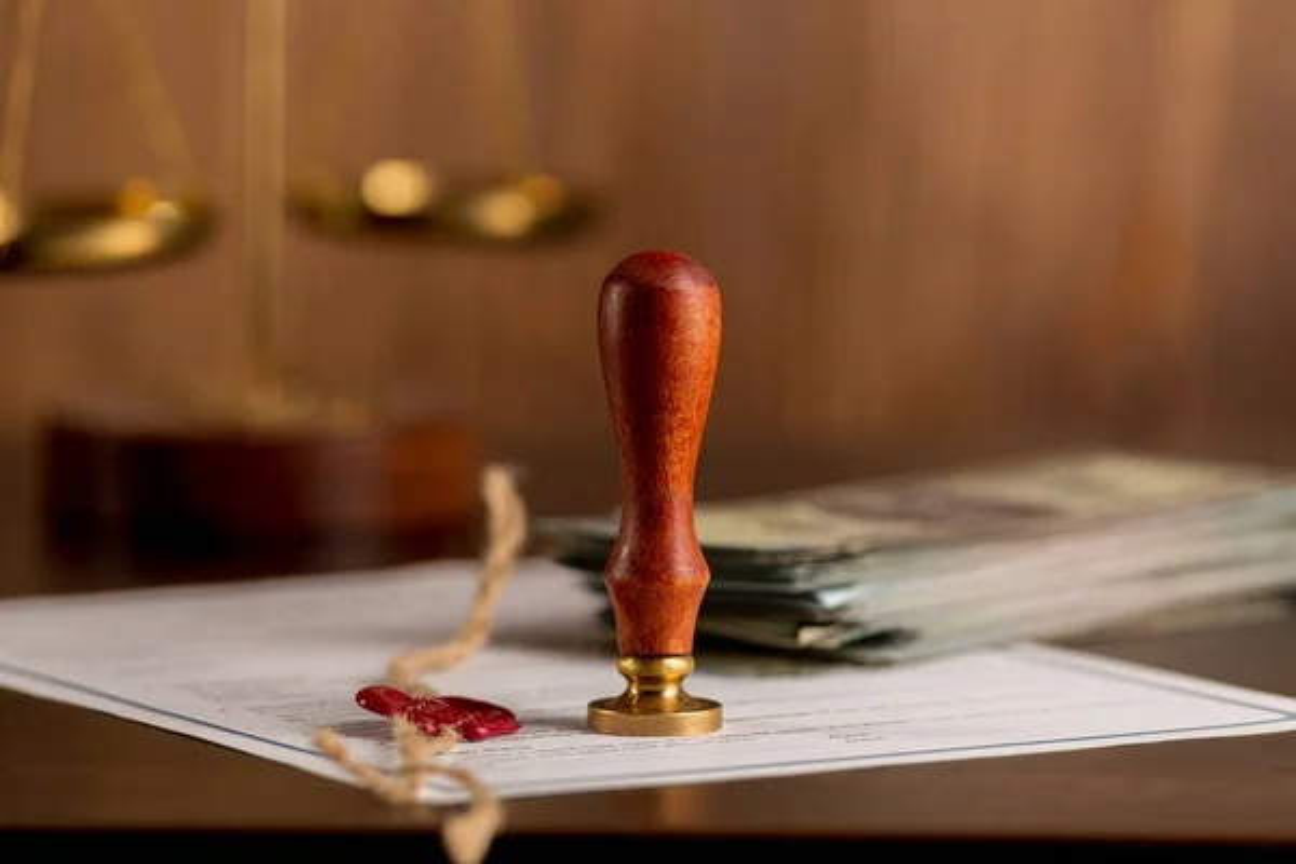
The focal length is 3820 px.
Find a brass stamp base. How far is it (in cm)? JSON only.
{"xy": [655, 703], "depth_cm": 72.4}
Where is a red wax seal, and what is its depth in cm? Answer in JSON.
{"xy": [441, 713], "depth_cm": 71.5}
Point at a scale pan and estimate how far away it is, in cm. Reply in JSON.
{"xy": [443, 206], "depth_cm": 115.7}
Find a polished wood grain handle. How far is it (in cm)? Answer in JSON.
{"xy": [655, 439], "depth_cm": 72.4}
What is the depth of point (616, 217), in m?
1.525
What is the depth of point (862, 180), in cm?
152.6
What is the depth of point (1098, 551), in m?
0.878
